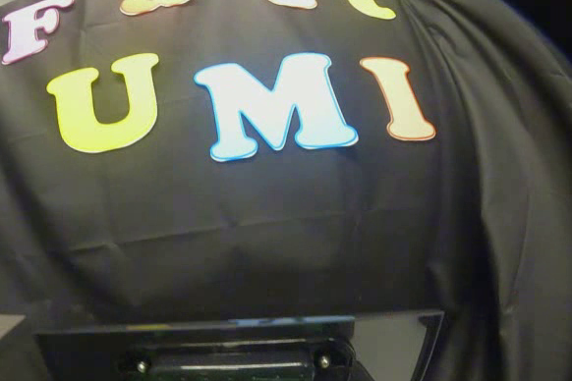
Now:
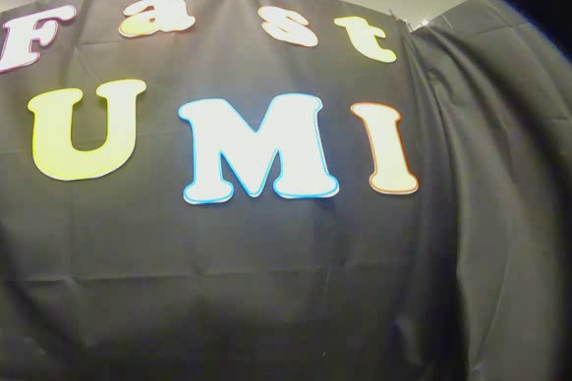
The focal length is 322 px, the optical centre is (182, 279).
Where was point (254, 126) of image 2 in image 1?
[268, 85]
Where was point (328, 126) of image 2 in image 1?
[340, 80]
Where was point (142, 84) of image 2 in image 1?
[154, 57]
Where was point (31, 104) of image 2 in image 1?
[50, 87]
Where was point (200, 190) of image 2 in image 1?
[226, 148]
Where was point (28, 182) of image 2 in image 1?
[60, 159]
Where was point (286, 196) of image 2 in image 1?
[308, 148]
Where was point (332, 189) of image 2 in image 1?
[352, 138]
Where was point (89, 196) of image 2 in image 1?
[121, 165]
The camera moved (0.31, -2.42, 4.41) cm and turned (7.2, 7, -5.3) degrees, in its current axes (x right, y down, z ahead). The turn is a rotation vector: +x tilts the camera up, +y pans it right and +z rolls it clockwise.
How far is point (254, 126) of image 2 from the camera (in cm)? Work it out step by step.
Match in image 1: (268, 85)
Lens distortion: too large to triangulate
Estimated depth ≈ 67.4 cm
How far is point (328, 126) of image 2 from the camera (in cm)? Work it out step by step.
Match in image 1: (340, 80)
Lens distortion: too large to triangulate
Estimated depth ≈ 65.4 cm
